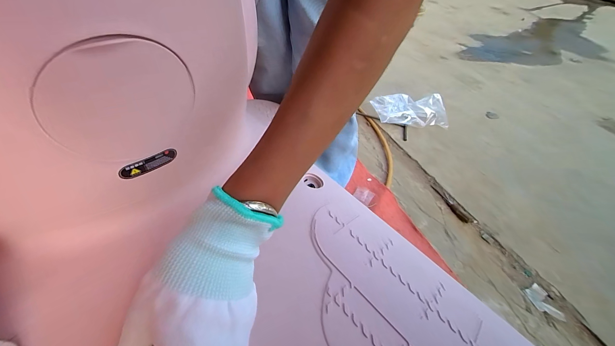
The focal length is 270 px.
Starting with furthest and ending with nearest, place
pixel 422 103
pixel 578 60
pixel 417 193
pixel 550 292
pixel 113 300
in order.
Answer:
pixel 578 60
pixel 422 103
pixel 417 193
pixel 550 292
pixel 113 300

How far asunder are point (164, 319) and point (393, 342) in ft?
0.542

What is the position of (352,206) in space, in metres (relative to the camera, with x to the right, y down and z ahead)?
(0.052, 0.039, 0.308)

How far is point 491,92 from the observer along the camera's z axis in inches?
48.89

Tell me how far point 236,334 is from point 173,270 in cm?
4.9

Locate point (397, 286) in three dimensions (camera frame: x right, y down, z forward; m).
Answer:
(0.080, 0.101, 0.237)

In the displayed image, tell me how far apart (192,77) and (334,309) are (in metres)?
0.206

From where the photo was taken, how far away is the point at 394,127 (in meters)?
1.056

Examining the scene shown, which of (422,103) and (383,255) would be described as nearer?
(383,255)

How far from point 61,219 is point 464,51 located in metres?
2.173

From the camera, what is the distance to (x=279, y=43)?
37.3 centimetres

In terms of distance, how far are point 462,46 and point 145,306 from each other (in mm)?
2254

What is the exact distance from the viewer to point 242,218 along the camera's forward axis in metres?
0.150

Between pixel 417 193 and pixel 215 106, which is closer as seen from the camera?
pixel 215 106

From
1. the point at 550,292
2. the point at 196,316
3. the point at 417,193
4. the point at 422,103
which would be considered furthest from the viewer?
the point at 422,103

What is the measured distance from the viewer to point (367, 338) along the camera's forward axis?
20.5cm

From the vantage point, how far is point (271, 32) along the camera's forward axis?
0.360 meters

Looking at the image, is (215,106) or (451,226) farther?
(451,226)

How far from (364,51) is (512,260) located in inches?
29.94

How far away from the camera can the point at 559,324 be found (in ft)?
1.856

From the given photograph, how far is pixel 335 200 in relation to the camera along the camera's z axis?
302mm

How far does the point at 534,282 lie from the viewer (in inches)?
24.73

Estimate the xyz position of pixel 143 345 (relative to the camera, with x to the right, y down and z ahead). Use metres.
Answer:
(-0.090, 0.094, 0.145)
